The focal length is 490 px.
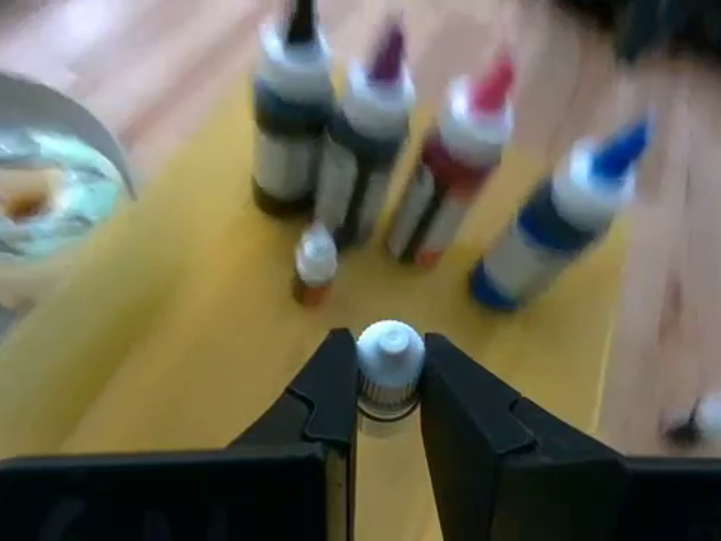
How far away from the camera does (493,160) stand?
198 mm

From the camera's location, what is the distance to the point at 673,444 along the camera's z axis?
0.796 ft

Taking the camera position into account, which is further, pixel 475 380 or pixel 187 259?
pixel 187 259

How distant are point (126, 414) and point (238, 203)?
11.9cm

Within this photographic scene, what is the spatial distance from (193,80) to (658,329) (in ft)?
1.040

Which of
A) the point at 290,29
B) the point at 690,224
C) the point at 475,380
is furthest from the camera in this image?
the point at 690,224

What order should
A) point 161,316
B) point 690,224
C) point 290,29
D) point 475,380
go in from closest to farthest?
point 475,380 → point 290,29 → point 161,316 → point 690,224

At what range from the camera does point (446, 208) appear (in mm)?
216

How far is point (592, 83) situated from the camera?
0.390 metres

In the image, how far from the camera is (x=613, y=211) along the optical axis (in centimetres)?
18.5

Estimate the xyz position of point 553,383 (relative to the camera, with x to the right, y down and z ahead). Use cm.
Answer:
(9.8, 5.8, 24.6)

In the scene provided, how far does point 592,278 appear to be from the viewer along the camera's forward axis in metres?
0.287

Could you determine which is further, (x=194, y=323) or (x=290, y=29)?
(x=194, y=323)

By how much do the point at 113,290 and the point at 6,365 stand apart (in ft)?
0.196

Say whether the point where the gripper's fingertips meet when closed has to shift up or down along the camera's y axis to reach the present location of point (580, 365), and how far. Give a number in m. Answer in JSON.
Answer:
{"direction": "down", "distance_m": 0.030}

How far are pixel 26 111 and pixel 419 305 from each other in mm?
228

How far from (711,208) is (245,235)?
321 millimetres

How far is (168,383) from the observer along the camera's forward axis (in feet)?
0.685

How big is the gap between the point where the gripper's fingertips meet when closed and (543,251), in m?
0.125

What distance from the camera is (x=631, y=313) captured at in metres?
0.280

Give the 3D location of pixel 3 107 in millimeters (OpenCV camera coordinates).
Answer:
(-185, -85, 249)

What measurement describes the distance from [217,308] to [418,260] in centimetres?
10.4

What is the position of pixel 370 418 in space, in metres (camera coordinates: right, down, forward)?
(0.002, 0.031, 0.101)

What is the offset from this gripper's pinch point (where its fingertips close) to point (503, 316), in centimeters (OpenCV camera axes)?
(6.7, 0.4, 15.1)

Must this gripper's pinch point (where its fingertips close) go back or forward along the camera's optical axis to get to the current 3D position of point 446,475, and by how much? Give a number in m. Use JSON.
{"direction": "back", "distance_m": 0.027}

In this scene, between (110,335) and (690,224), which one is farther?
(690,224)

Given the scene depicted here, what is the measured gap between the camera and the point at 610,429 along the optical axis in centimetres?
24.0
